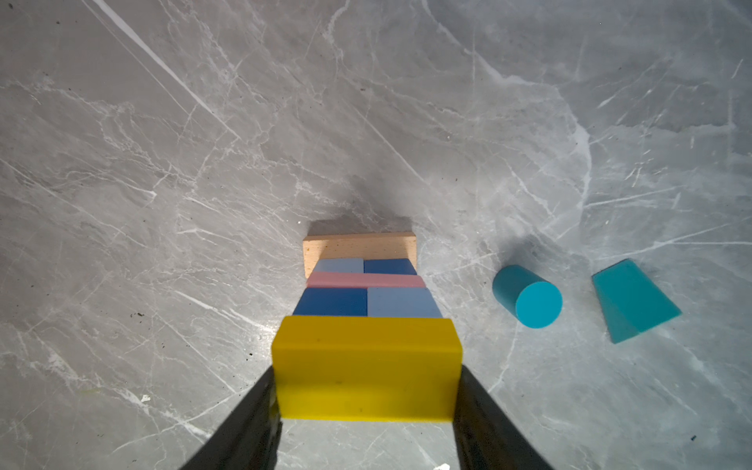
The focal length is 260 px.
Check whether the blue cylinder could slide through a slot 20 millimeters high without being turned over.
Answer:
nope
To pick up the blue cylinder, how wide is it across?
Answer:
27 millimeters
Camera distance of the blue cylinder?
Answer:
165 millimeters
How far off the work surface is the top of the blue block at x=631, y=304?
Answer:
26 millimeters
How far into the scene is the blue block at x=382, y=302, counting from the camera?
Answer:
113 millimeters
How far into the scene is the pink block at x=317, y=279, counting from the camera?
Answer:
136 millimeters
